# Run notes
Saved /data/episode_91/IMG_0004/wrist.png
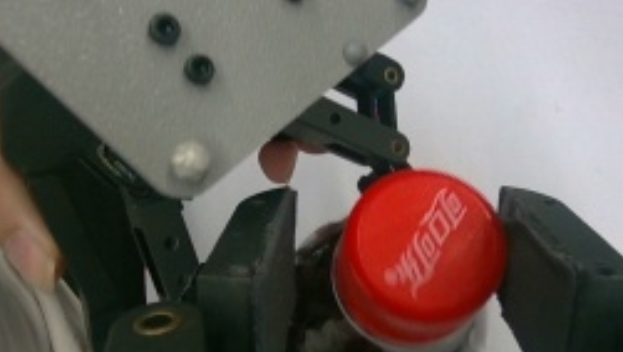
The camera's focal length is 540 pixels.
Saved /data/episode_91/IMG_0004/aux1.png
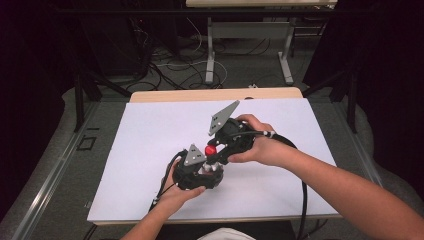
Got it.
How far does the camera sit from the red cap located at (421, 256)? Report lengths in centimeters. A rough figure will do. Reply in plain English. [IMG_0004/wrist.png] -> 9 centimetres, roughly.
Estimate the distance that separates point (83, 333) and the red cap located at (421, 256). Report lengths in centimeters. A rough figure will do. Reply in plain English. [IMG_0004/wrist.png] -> Around 29 centimetres.
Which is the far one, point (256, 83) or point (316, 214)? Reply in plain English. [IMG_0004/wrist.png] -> Point (316, 214).
